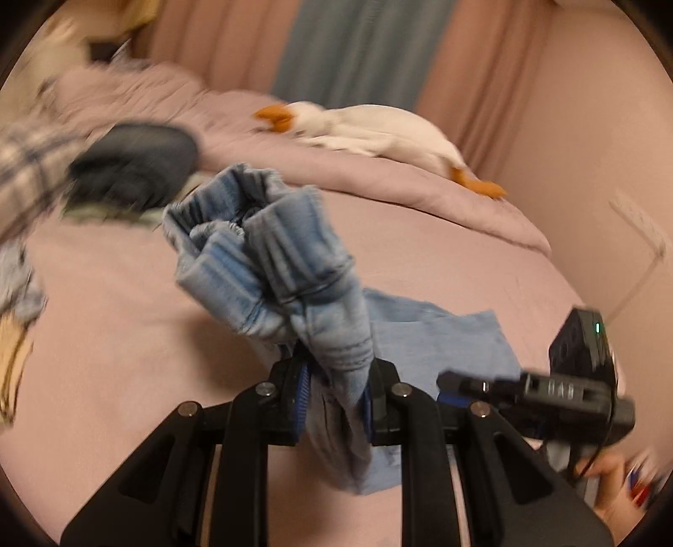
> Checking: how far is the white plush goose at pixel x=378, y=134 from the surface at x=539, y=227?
1.074 m
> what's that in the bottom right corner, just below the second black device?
It's part of a person's hand.
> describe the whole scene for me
This is a bedroom with a pink-covered bed, a soft toy lying toward the back and pink and blue-grey curtains behind it. A gripper in the foreground is pinching a piece of denim clothing, with a flat blue piece of fabric on the bed behind it. More folded or piled fabric sits on the left, and another black device is at the right with a hand near it.
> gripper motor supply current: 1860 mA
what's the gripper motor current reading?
1860 mA
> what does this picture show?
A black gripper is holding up some bunched blue denim over a bed with pink bedding.
